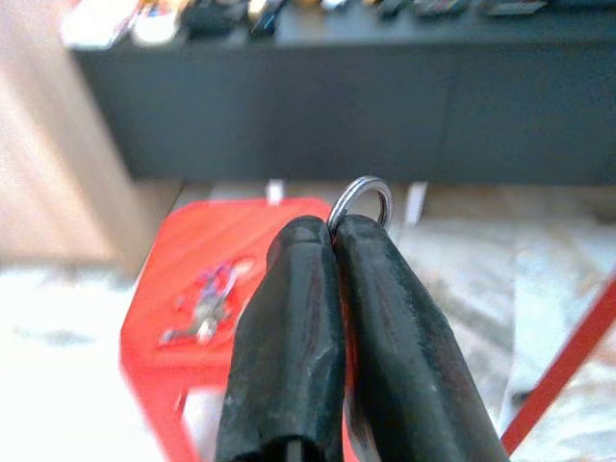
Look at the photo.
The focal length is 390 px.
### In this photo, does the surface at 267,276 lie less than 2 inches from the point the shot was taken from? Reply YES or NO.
NO

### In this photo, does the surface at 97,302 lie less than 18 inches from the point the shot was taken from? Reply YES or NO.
NO

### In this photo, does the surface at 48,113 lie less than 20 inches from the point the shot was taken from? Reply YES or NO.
NO

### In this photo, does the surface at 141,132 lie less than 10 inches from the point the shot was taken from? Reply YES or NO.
NO

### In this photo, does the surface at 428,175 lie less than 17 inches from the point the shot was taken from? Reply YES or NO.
NO

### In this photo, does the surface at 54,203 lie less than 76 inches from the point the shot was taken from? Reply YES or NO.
YES

